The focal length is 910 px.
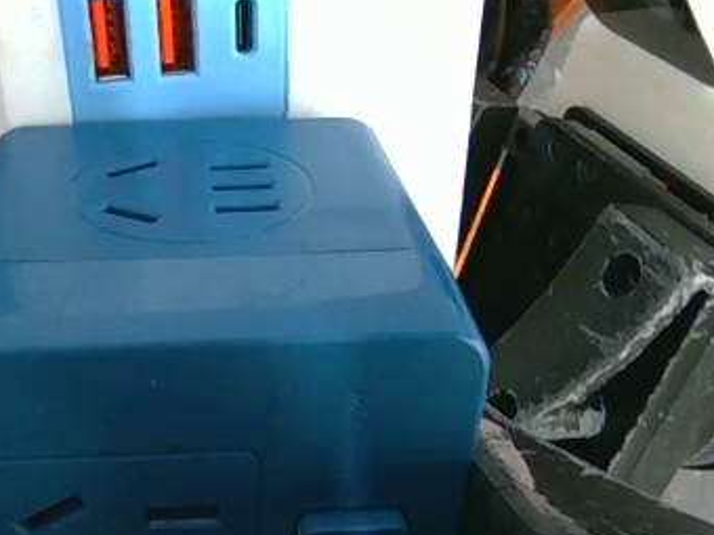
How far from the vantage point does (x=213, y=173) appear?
0.393 feet

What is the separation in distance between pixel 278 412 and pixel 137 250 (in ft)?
0.082

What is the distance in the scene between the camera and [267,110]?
0.137m

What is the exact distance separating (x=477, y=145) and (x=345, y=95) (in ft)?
0.234

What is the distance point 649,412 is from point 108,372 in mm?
112

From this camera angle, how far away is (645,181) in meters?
0.179

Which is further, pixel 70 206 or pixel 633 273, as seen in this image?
pixel 633 273

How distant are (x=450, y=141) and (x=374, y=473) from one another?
0.065 m

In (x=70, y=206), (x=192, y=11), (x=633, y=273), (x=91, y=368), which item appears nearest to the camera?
(x=91, y=368)

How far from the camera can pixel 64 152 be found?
122mm

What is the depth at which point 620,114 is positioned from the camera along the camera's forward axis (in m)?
0.196

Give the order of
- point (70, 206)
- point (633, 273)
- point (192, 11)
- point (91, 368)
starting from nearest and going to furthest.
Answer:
1. point (91, 368)
2. point (70, 206)
3. point (192, 11)
4. point (633, 273)

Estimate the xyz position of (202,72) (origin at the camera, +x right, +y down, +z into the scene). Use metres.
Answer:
(-0.023, -0.029, 0.132)

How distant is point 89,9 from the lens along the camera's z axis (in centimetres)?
12.5

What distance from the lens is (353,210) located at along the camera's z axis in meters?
0.113

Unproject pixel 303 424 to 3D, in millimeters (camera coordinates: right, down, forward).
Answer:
(-6, 16, 94)

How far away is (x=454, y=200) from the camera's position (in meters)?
0.152

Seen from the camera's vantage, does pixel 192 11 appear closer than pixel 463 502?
No

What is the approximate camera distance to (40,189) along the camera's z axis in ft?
0.369

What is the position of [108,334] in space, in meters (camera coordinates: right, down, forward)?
(-0.025, 0.007, 0.087)

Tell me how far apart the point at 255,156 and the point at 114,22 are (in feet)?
0.096

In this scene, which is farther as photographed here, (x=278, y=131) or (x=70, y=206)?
(x=278, y=131)

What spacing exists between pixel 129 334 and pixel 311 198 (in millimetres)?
36
